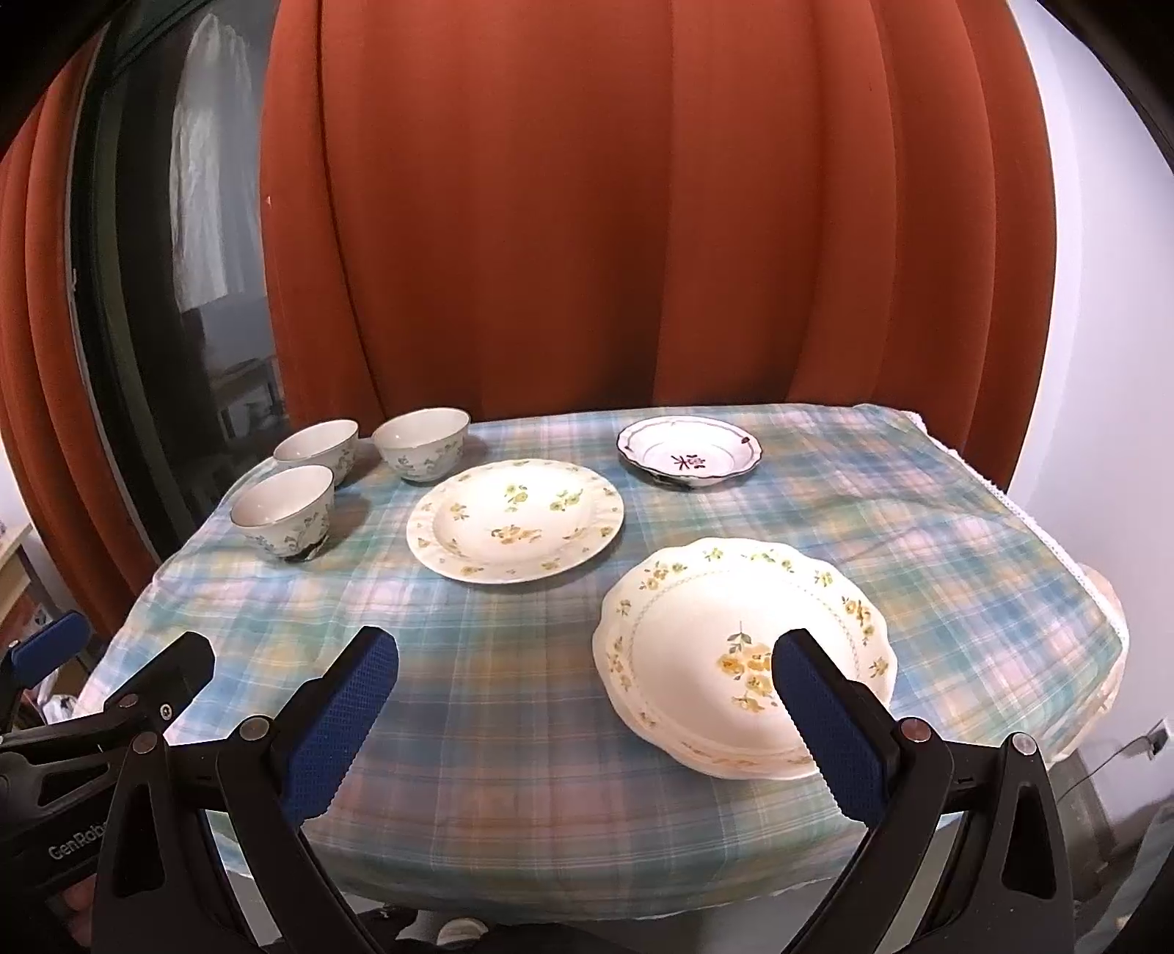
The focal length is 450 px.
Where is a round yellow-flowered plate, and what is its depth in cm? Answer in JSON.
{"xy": [507, 521], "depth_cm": 45.5}
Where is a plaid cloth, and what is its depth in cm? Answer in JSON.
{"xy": [499, 789], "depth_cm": 22.6}
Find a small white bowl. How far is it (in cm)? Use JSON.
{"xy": [287, 525], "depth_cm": 36.1}
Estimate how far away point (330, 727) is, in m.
0.07
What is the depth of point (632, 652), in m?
0.30
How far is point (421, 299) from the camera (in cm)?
56.2
